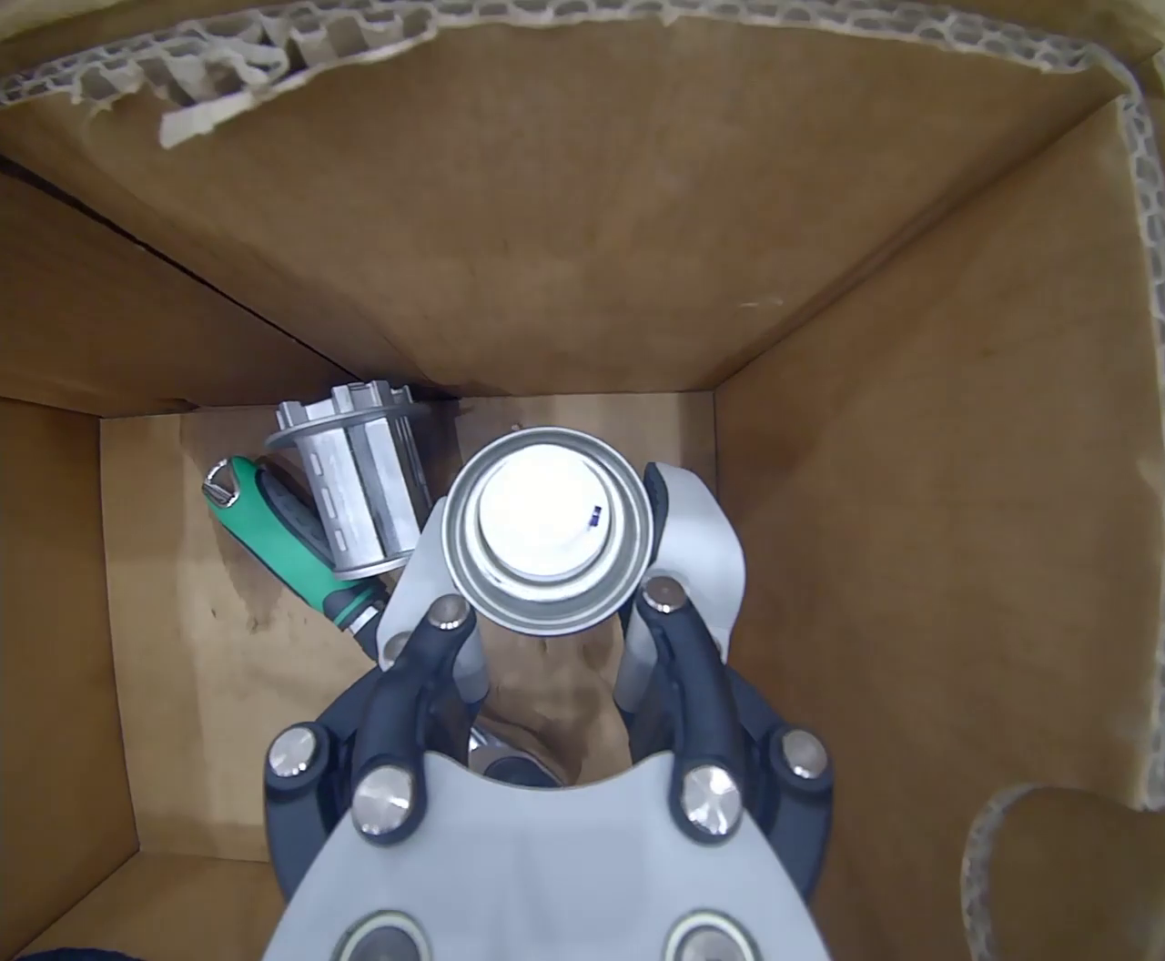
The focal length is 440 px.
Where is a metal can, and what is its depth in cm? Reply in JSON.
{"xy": [548, 515], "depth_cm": 8.8}
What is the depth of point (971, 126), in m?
0.05
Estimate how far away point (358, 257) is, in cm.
8.2
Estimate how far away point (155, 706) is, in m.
0.20
